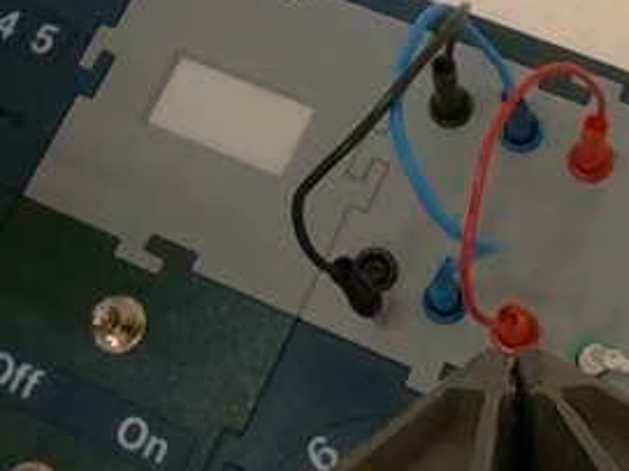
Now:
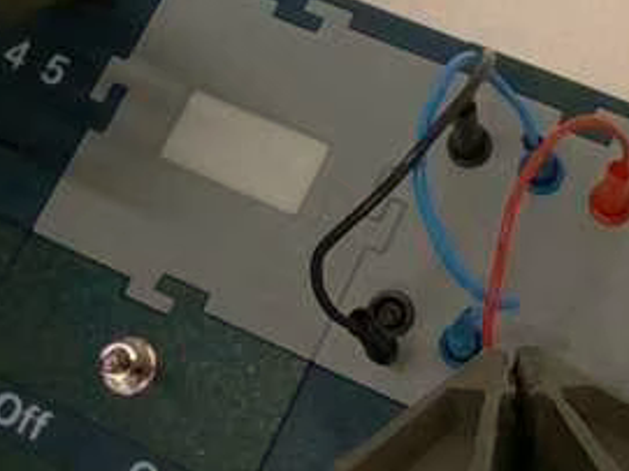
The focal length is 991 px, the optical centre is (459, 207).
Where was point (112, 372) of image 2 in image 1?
[103, 331]
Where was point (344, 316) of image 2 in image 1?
[328, 262]
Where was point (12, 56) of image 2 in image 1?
[2, 26]
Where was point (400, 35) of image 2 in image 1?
[381, 1]
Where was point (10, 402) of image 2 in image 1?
[2, 361]
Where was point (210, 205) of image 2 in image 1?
[197, 168]
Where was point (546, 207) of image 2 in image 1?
[526, 165]
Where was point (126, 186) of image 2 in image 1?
[114, 151]
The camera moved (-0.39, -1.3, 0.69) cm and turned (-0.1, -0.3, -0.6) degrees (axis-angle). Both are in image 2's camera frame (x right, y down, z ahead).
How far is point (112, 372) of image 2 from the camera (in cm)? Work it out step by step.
Same point in image 1: (103, 331)
Lens distortion: small
With the camera's turn undone = (103, 331) rotated by (0.1, 0.3, 0.6) degrees = (108, 325)
Disparity in y = 325 − 372 = -47 px
Pixels from centre = 325 − 207 = 118 px
Depth = (focal length × move down − pixels from centre × move ahead) / disparity = (991 × (-1.3) − 118 × 0.69) / (-47) = (-1288.3 − 81.42) / (-47) = -1369.72 / (-47) = 29.1 cm
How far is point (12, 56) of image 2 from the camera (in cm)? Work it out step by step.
Same point in image 1: (2, 26)
Lens distortion: small
With the camera's turn undone = (2, 26) rotated by (0.1, 0.3, 0.6) degrees = (10, 20)
Disparity in y = 20 − 56 = -36 px
Pixels from centre = 20 − 207 = -187 px
Depth = (focal length × move down − pixels from centre × move ahead) / disparity = (991 × (-1.3) − (-187) × 0.69) / (-36) = (-1288.3 − (-129.03)) / (-36) = -1159.27 / (-36) = 32.2 cm
